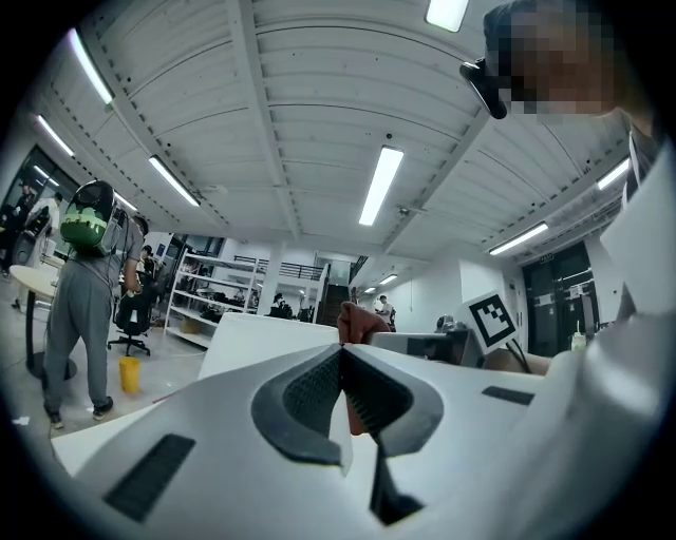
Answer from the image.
[request] Which has more distance from the camera: the spot at 350,224 or the spot at 317,184?
[reply] Farther: the spot at 350,224
[request] Which has more distance from the camera: the spot at 390,233 or the spot at 425,352?
[reply] Farther: the spot at 390,233
[request] Which has more distance from the camera: the spot at 248,206 or the spot at 475,303?
[reply] Farther: the spot at 248,206
